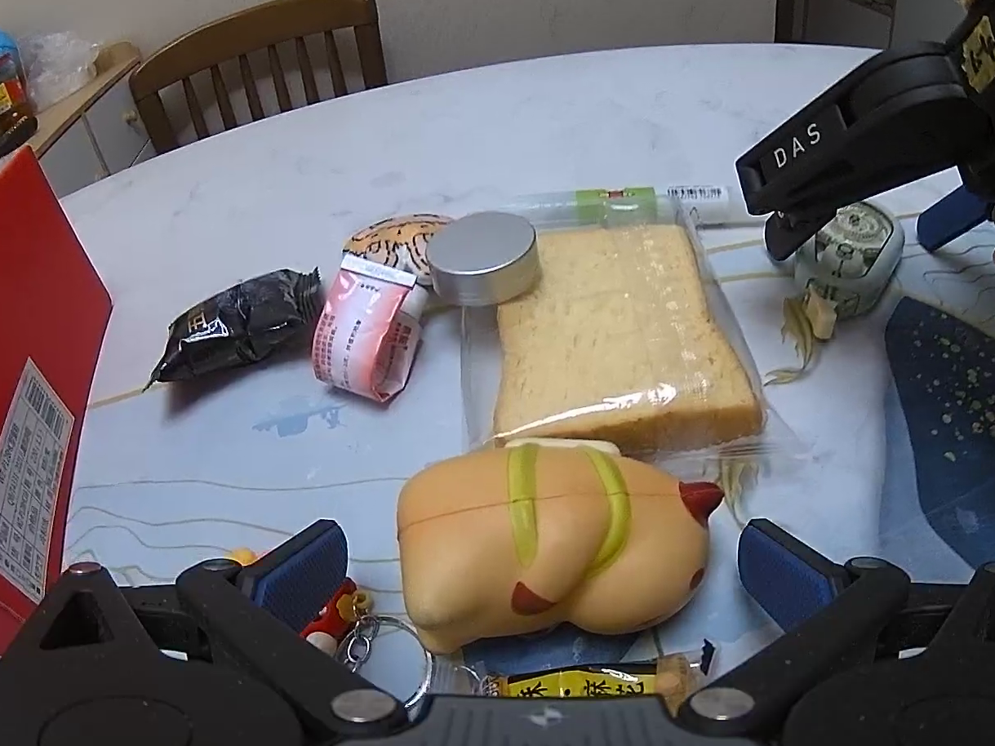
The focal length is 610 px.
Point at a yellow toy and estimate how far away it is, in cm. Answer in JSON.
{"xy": [551, 545], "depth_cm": 12.5}
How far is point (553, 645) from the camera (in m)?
0.142
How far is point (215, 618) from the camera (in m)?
0.076
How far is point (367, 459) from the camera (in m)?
0.198
